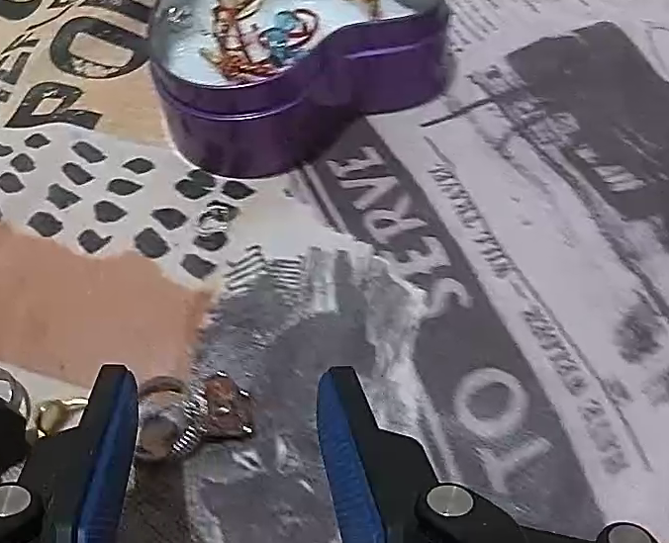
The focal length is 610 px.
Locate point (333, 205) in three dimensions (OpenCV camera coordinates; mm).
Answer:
(0, -18, 168)

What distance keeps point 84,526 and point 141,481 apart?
5.2 cm

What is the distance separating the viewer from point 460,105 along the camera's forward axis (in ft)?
0.629

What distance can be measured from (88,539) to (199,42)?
16.1 centimetres

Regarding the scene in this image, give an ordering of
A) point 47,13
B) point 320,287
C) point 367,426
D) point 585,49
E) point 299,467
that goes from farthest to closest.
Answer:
1. point 47,13
2. point 585,49
3. point 320,287
4. point 299,467
5. point 367,426

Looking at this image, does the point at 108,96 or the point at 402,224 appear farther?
the point at 108,96

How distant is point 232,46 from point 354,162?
5.6 centimetres

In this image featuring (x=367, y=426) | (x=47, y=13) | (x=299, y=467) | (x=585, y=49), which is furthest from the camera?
(x=47, y=13)

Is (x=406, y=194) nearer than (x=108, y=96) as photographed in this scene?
Yes

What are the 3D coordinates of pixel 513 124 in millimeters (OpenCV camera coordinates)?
(57, -45, 183)

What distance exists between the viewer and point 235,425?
131 mm

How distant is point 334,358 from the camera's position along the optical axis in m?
0.141

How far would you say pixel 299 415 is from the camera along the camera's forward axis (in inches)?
5.24

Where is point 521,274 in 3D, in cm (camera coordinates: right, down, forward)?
(4.7, 0.1, 14.8)

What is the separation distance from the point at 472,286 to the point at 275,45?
0.098 meters

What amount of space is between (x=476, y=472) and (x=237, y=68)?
0.133 meters

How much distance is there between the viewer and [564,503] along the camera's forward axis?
0.373 ft

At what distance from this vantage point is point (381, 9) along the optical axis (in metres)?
0.184

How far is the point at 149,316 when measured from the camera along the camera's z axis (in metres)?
0.150

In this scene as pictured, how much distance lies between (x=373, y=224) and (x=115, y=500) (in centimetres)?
10.0

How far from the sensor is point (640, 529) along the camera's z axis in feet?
0.247

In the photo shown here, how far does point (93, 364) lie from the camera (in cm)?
14.2

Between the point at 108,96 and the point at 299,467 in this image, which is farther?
the point at 108,96
